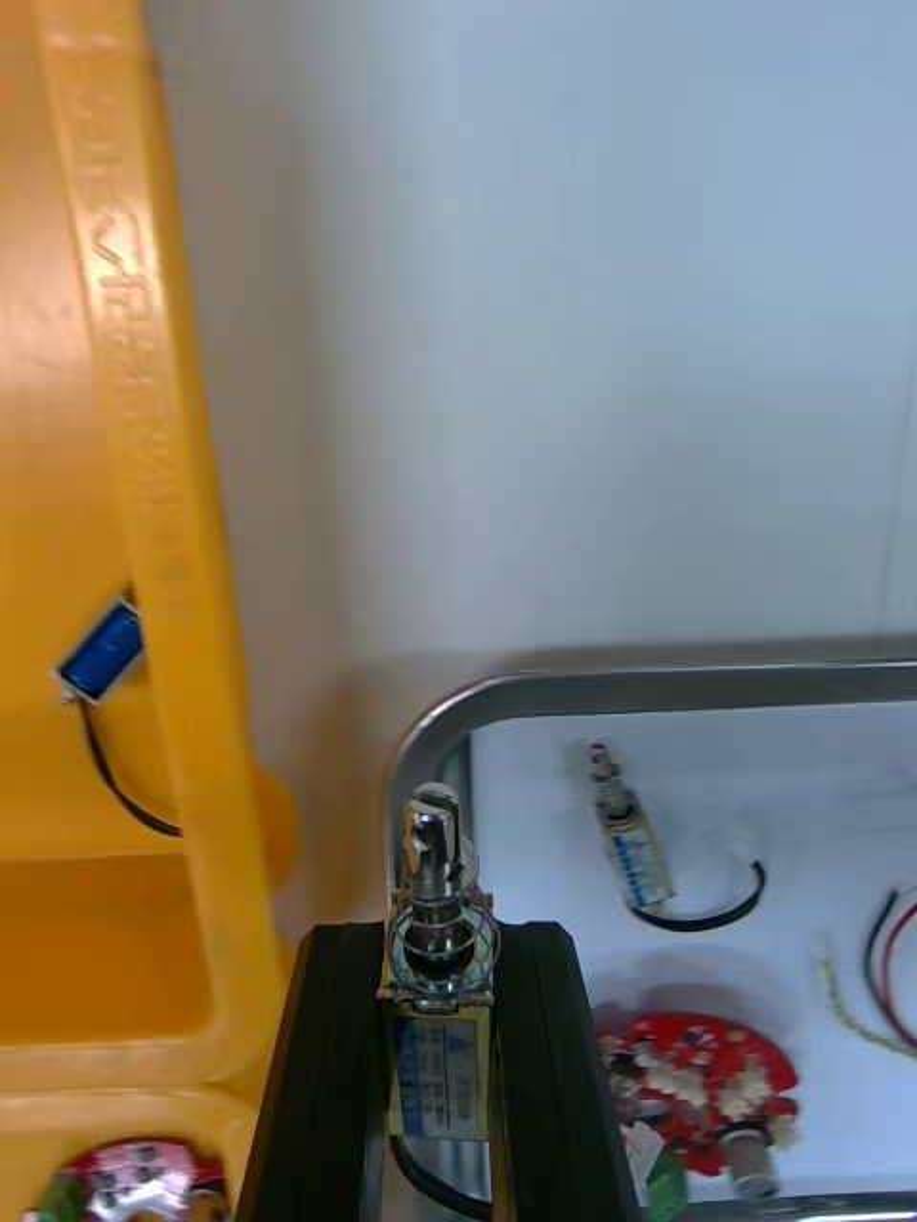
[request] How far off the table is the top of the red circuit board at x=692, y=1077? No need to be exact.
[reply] 2 cm.
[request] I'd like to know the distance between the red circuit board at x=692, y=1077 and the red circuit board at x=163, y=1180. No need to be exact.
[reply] 19 cm.
